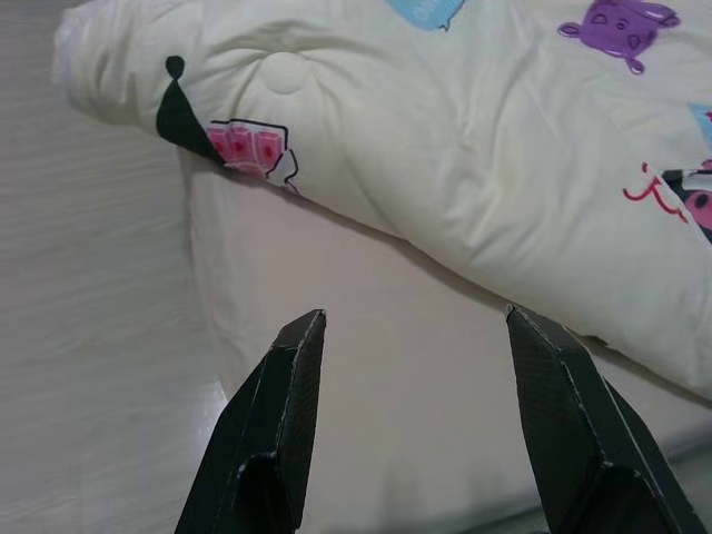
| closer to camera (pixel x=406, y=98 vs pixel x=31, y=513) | pixel x=406, y=98 |
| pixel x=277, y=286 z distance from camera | 36.6 centimetres |
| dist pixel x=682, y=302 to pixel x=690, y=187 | 11.2 centimetres |
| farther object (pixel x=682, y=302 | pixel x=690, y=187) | pixel x=690, y=187 |
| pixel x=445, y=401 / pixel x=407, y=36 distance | 28.1 centimetres |
